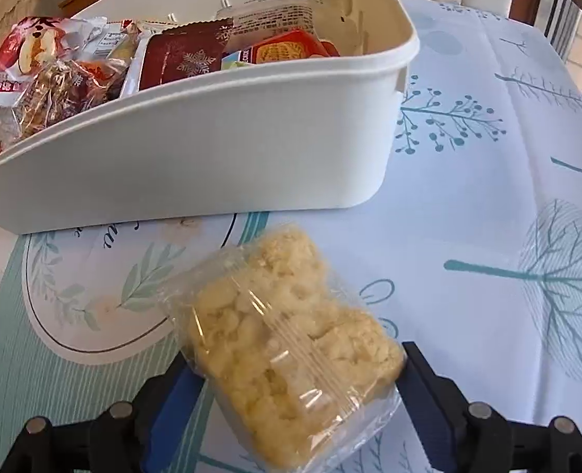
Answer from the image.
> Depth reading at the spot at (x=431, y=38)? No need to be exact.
0.22 m
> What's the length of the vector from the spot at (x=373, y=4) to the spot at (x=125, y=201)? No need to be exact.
0.17 m
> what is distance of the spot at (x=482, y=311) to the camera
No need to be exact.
0.12 m
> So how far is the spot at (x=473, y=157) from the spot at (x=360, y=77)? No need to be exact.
0.12 m
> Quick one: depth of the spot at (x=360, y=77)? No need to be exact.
0.08 m
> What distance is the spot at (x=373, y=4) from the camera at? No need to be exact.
0.13 m
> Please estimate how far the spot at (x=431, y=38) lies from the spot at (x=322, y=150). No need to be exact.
0.21 m
